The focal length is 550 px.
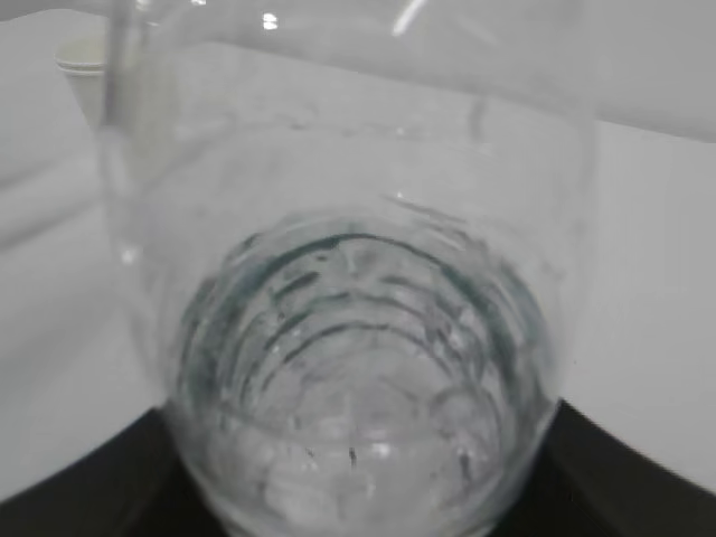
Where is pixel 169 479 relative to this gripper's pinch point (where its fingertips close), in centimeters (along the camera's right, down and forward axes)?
(-2.4, 0.5, -4.8)

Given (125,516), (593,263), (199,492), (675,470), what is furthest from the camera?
(593,263)

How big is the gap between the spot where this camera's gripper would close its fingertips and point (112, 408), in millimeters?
165

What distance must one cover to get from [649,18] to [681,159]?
101mm

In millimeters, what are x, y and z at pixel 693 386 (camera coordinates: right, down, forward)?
(144, 60, 240)

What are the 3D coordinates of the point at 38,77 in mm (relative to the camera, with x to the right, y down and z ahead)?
(-310, -164, 534)

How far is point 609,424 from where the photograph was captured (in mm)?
227

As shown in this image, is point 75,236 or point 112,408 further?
point 75,236

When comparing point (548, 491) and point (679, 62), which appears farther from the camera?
point (679, 62)

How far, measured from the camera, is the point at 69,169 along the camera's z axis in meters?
0.40

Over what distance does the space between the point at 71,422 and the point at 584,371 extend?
0.736ft

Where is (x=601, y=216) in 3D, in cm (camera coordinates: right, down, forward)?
(14.8, -2.0, 33.9)

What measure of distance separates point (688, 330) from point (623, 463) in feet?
0.74

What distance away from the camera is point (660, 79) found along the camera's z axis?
0.41 m

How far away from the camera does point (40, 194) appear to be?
1.212ft

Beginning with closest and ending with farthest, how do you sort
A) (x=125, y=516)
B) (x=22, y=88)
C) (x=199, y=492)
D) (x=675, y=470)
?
(x=125, y=516), (x=199, y=492), (x=675, y=470), (x=22, y=88)

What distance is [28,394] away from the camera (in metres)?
0.25

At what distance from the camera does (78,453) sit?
22.3 cm

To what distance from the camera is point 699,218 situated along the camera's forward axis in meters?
0.34

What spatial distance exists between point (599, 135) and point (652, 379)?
0.772 feet

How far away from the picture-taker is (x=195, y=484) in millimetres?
85

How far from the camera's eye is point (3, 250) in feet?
1.08

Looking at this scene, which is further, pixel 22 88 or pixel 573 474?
pixel 22 88

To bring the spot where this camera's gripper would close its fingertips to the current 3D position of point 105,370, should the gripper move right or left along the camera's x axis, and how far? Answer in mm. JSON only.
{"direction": "left", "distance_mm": 117}

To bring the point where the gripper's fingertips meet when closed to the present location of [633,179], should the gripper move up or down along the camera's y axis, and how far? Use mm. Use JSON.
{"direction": "up", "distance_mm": 72}

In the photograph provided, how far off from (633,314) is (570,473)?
23.1cm

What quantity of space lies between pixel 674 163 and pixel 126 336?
1.205ft
